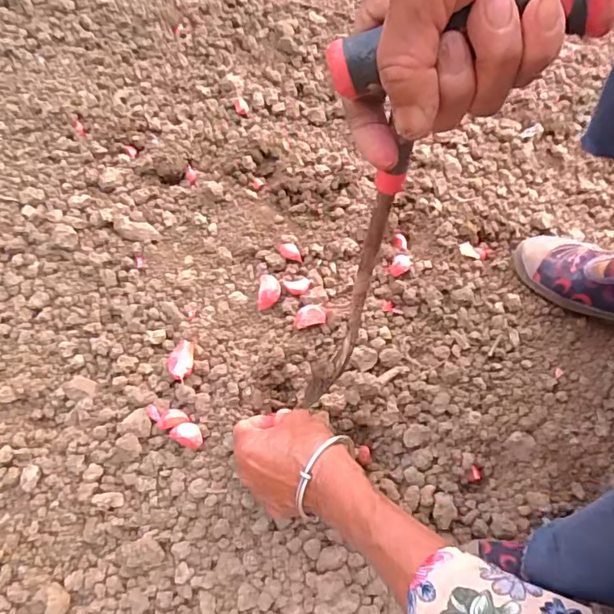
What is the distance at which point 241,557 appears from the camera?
43.3cm

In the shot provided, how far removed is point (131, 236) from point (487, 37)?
0.454 m

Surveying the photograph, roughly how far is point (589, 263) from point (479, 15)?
403 mm

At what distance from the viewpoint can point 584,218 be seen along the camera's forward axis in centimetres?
60.9

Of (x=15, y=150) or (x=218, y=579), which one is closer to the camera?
(x=218, y=579)

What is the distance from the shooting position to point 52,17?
74.4 cm

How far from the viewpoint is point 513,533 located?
1.462ft

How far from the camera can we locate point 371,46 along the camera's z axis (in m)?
0.227

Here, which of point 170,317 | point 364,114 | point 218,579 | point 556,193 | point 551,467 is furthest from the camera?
point 556,193

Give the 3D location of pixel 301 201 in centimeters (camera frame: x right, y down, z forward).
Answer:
(-0.6, -12.2, 59.5)

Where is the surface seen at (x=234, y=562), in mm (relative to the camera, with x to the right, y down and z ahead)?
(-61, 213, 430)

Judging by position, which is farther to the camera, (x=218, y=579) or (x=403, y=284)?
(x=403, y=284)

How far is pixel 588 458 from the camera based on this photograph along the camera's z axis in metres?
0.479

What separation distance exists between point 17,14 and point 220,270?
53.5 cm

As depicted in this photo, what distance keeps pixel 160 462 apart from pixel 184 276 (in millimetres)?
196

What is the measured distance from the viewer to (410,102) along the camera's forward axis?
8.65 inches

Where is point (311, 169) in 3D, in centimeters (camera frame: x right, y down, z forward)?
(0.5, -16.4, 61.4)

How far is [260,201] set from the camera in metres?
0.610

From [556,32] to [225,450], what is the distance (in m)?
0.395

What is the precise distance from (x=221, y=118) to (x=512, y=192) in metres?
0.372

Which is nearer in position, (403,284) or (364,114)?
(364,114)

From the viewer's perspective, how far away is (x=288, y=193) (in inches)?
23.65

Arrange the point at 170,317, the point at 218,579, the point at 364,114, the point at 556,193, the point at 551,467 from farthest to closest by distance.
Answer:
1. the point at 556,193
2. the point at 170,317
3. the point at 551,467
4. the point at 218,579
5. the point at 364,114
